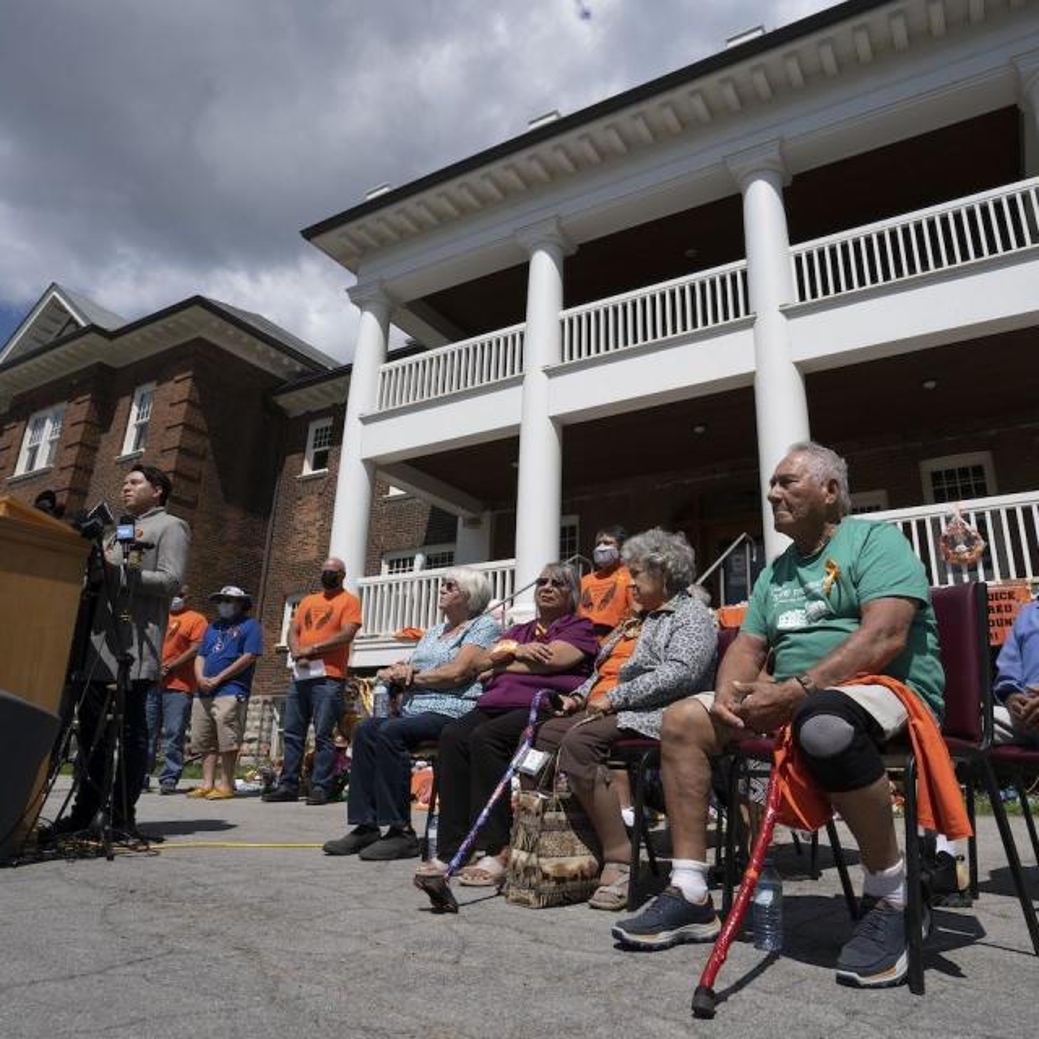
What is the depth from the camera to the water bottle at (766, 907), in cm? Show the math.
Edge pixels: (766, 861), (770, 953)
Actual span across the line of sight ≈ 26.7 cm
Span in the image = sqrt((770 - 766)^2 + (953 - 861)^2) = 92 px
Focal length ≈ 770 px
Depth = focal length * actual span / span in the image = 770 * 26.7 / 92 = 223.5 cm
